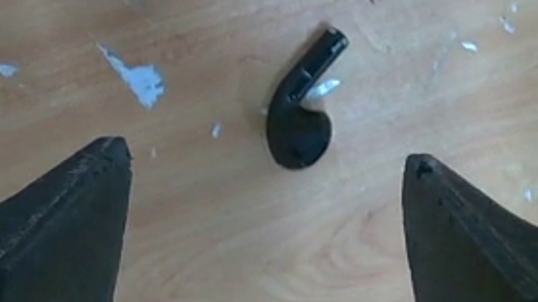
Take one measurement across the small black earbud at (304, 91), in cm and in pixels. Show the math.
Real size ≈ 3.0 cm
Edge pixels: (291, 168), (313, 39)
Size in the image = √((313 − 291)² + (168 − 39)²) = 131 px
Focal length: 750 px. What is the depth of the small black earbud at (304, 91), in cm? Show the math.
Distance from the camera = focal length × real size ÷ size in the image = 750 × 3.0 ÷ 131 = 17.2 cm
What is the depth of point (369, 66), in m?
0.177
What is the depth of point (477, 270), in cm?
9.4
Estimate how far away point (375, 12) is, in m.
0.174
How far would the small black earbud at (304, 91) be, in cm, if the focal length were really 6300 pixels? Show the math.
Distance from the camera = focal length × real size ÷ size in the image = 6300 × 3.0 ÷ 131 = 144.3 cm
